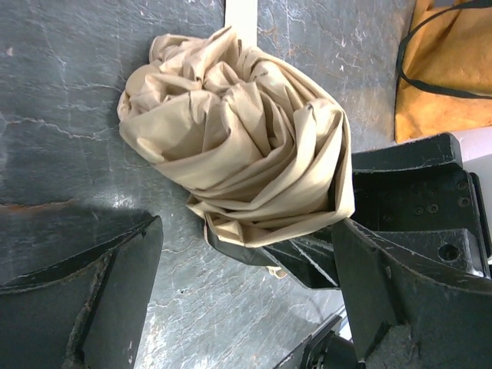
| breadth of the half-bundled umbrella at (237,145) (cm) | 7 |
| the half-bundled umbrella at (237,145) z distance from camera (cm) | 11 |
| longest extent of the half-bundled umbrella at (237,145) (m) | 0.10 |
